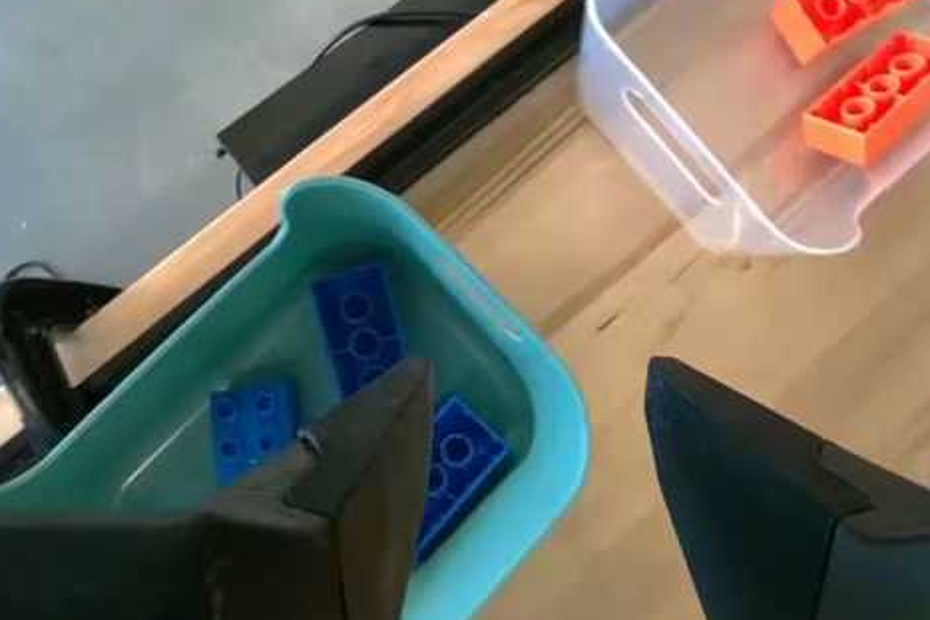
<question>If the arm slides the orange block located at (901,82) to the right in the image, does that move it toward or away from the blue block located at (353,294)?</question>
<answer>away from</answer>
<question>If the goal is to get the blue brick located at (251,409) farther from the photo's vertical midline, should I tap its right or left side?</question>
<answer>right</answer>
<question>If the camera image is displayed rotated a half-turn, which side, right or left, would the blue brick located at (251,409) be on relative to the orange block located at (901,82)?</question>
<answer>right</answer>
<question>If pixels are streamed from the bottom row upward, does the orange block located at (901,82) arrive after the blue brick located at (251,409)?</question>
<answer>yes</answer>
